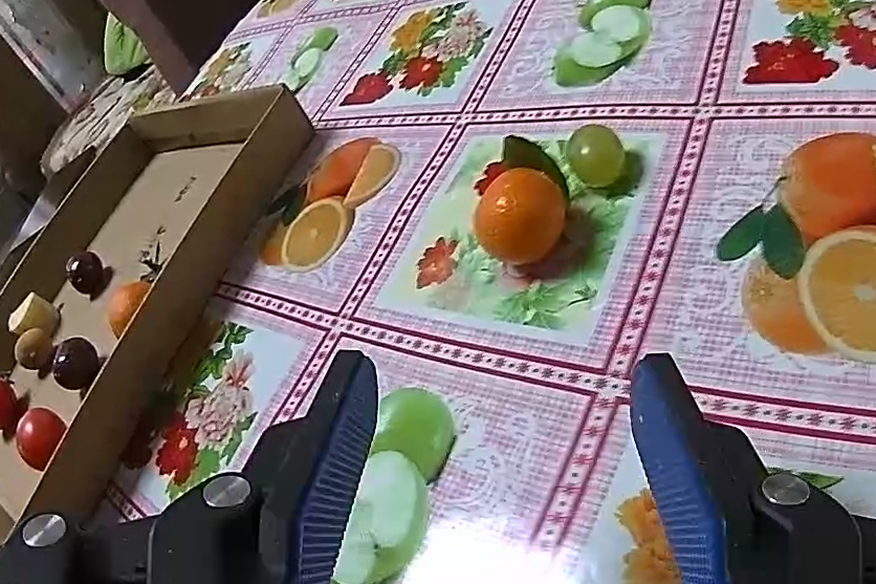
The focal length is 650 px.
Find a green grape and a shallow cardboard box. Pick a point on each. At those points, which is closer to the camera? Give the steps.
Green grape: pixel (593, 148), depth ≈ 23.8 cm
Shallow cardboard box: pixel (203, 167), depth ≈ 41.2 cm
Depths: 23.8 < 41.2
Answer: green grape
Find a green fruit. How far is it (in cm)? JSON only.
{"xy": [413, 423], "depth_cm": 21.0}
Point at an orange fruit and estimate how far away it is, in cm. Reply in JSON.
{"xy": [873, 295], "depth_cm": 16.7}
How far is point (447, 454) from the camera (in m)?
0.196
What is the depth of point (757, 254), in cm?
19.6
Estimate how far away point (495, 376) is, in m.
0.209
